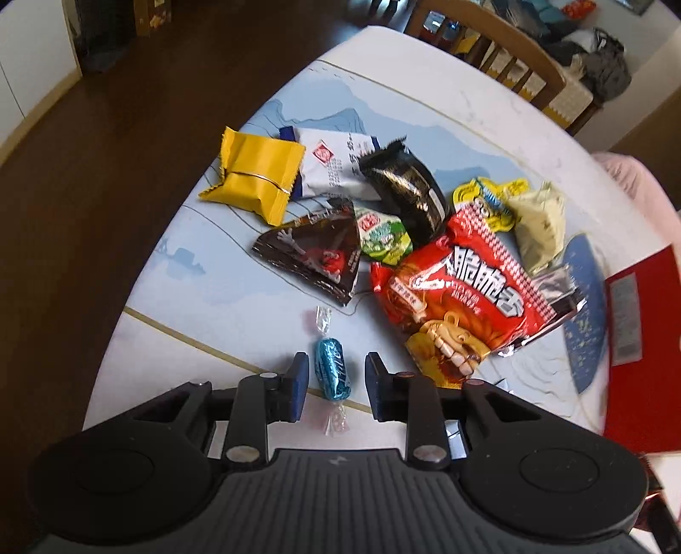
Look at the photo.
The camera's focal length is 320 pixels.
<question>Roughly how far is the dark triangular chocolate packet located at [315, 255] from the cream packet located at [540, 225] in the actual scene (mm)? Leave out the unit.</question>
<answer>185</answer>
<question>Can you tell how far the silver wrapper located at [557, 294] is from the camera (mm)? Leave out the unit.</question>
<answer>218</answer>
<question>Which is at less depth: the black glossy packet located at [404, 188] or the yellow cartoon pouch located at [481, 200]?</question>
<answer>black glossy packet</answer>
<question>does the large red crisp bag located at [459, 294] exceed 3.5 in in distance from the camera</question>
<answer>Yes</answer>
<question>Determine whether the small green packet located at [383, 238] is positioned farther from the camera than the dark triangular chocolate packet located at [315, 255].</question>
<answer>Yes</answer>
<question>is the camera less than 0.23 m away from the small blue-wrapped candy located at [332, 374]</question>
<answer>Yes</answer>
